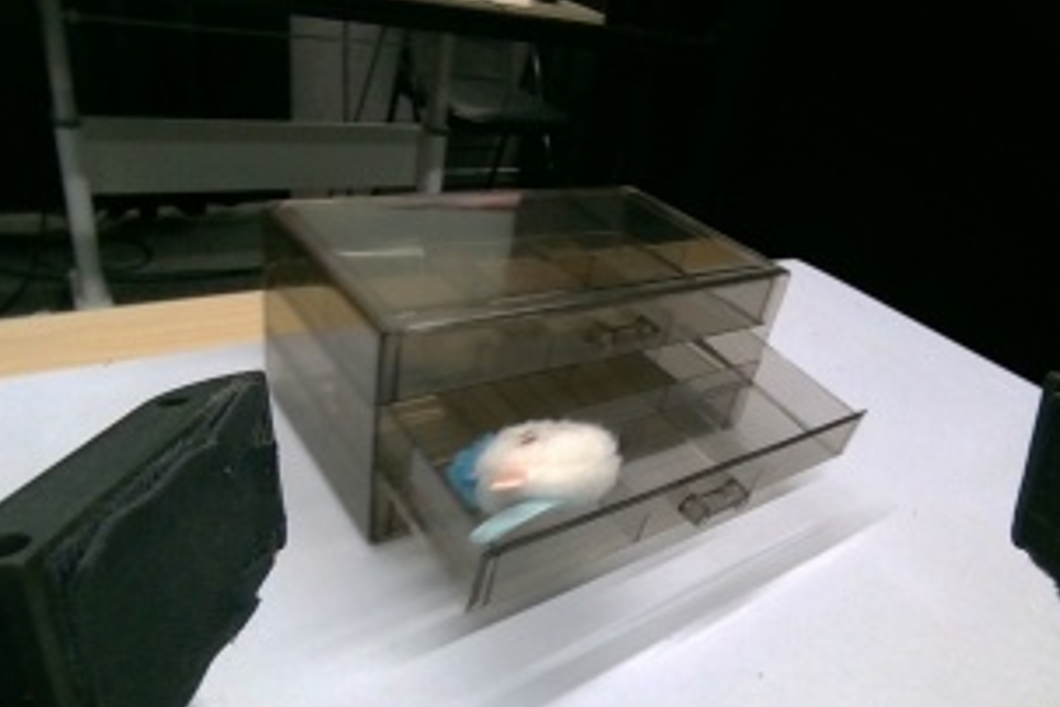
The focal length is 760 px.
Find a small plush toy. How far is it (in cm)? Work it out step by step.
Location: (540, 467)
Edges: (464, 499), (614, 439)
Apparent size = √((614 - 464)² + (499 - 439)²) = 162 px
Real size ≈ 6.0 cm
Distance = focal length · real size / apparent size = 760 · 6.0 / 162 = 28.1 cm
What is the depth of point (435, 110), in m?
1.59
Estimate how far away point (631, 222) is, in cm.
42.5
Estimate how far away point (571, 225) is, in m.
0.40
